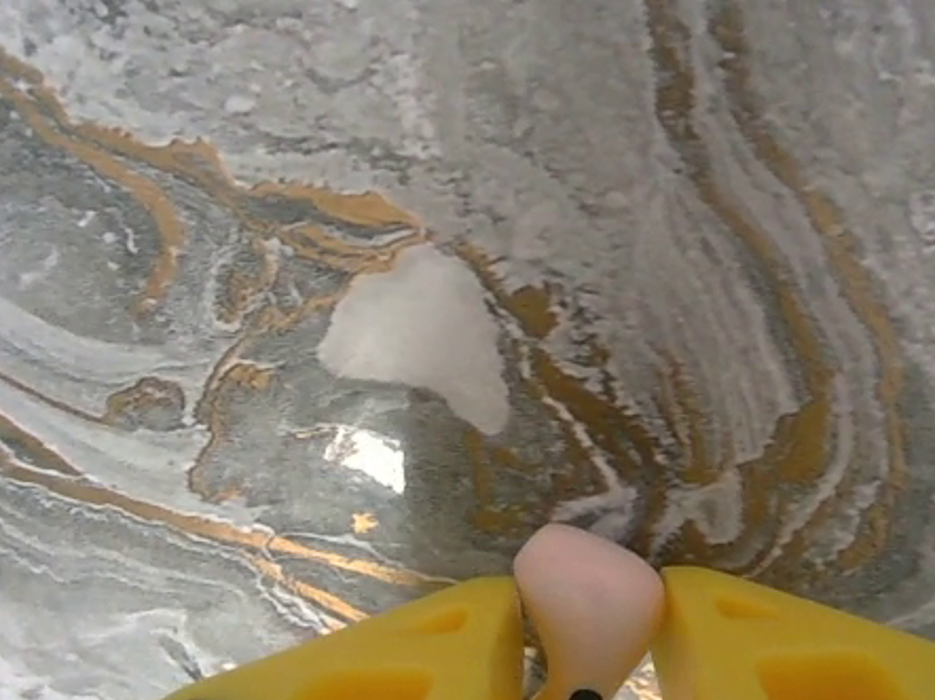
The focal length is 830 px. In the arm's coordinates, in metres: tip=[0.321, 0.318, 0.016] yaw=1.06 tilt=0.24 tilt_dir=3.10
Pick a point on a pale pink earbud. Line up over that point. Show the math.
Pale pink earbud: pixel (593, 597)
Spot straight below the gripper: (593, 609)
Offset right in the picture: about 0.001 m
Offset up in the picture: about 0.006 m
Picture right, in the arm's axes = (cos(yaw), sin(yaw)) = (cos(1.06), sin(1.06)) = (0.489, 0.872)
Picture up, in the arm's axes = (-sin(yaw), cos(yaw)) = (-0.872, 0.489)
Move = offset right * picture right + offset up * picture up = 0.001 * (0.489, 0.872) + 0.006 * (-0.872, 0.489) = (-0.005, 0.004) m
New position = tip + move = (0.321, 0.318) + (-0.005, 0.004) = (0.316, 0.322) m
Distance to move = sqrt((-0.005)^2 + 0.004^2) = 0.006 m
Lined up before the move (within 0.02 m)? 0.006 < 0.02, so yes
